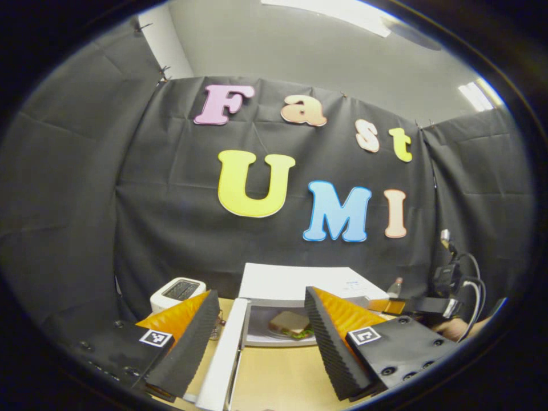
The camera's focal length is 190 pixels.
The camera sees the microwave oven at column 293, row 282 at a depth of 50.3 cm.
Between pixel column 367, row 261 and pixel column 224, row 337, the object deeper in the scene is pixel column 367, row 261.
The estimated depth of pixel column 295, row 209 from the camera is 83.6 cm.
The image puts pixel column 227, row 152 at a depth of 80.6 cm.
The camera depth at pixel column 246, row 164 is 81.6 cm.
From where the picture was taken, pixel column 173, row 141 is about 75.7 cm away.
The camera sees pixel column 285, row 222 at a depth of 82.3 cm.
